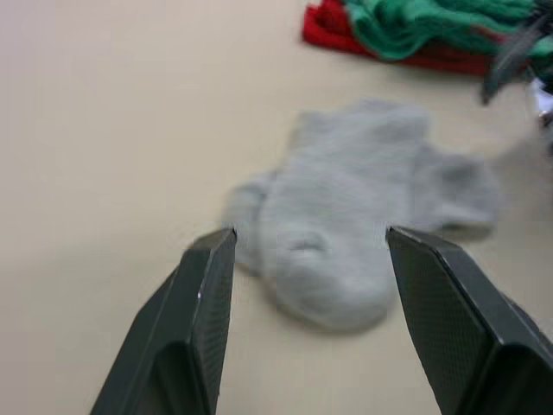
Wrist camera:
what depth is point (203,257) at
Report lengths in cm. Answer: Approximately 7.2 cm.
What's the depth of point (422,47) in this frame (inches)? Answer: Around 13.1 in.
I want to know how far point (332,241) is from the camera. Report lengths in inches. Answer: I'd say 7.6 in.
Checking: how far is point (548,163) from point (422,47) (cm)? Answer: Looks like 15.6 cm.
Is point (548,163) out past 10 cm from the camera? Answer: yes
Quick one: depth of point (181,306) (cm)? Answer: Roughly 6.2 cm from the viewpoint.
